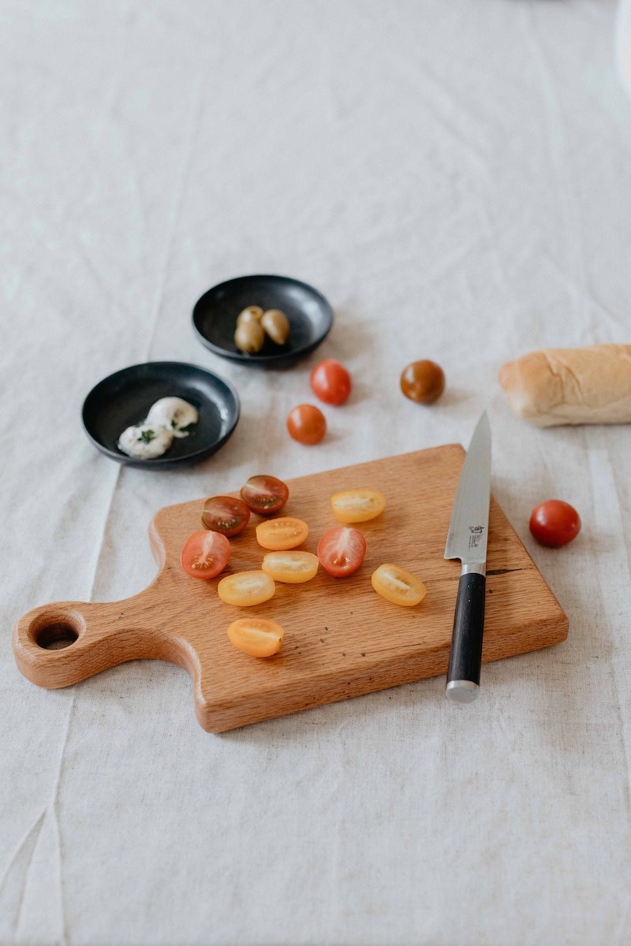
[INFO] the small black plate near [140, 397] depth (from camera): 35 in
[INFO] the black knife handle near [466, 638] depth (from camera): 27 in
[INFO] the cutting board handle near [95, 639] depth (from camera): 28 in
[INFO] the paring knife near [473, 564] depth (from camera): 28 in
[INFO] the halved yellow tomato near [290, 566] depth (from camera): 29 in
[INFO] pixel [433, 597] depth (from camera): 29 in
